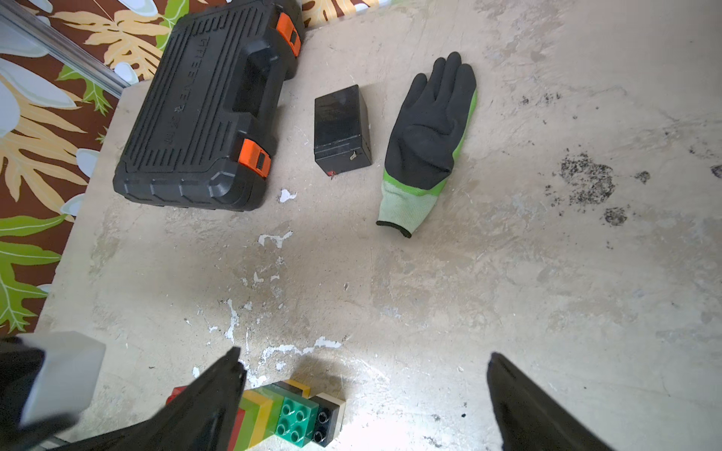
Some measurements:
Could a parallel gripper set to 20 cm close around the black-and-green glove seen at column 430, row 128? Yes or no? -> Yes.
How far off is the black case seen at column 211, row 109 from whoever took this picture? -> 39.5 cm.
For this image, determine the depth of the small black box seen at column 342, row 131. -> 34.0 cm.
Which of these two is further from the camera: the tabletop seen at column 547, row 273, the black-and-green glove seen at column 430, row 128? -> The black-and-green glove.
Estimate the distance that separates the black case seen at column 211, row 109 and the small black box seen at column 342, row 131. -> 22.0 cm.
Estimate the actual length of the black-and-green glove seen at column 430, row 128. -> 24.2 cm.
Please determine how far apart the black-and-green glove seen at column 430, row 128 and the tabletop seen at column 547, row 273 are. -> 20.7 cm.
